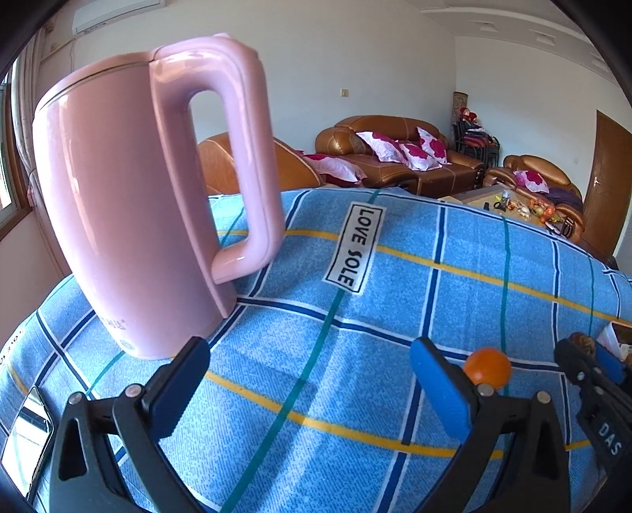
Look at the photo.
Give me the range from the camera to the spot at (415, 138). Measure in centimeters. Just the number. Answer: 232.0
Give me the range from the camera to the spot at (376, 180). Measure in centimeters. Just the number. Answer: 160.6
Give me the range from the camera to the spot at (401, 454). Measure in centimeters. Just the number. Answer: 10.2
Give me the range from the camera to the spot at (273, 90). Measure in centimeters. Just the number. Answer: 168.6
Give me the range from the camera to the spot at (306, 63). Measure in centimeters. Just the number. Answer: 164.5
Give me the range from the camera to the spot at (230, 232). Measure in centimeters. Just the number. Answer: 27.8
